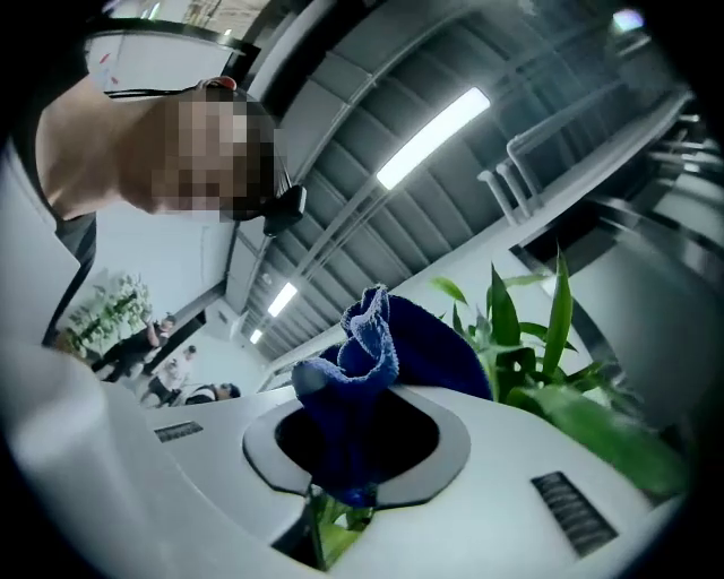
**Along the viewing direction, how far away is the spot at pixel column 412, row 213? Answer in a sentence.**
The spot at pixel column 412, row 213 is at a depth of 2.04 m.

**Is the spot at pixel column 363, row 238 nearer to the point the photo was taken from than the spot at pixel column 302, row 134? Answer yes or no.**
no

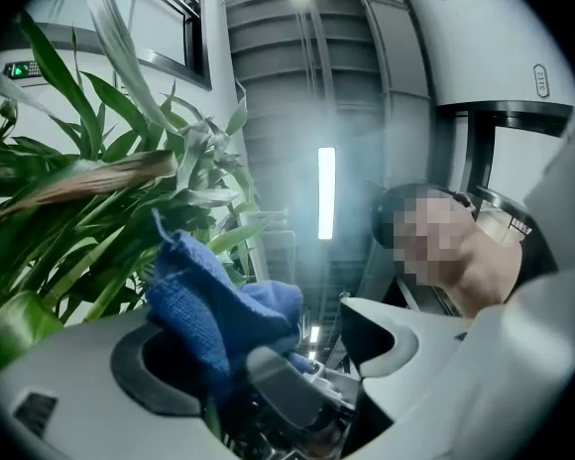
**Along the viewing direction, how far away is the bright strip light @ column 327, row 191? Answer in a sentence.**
The bright strip light @ column 327, row 191 is at a depth of 2.14 m.

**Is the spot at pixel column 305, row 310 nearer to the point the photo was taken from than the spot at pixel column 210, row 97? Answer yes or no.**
no

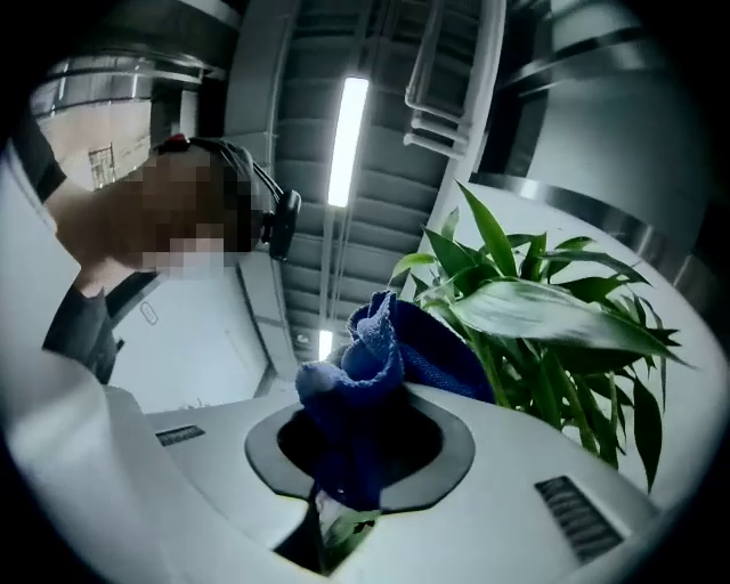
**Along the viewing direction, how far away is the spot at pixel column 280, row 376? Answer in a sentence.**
The spot at pixel column 280, row 376 is at a depth of 4.72 m.

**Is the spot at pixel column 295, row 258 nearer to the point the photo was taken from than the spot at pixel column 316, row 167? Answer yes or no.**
no

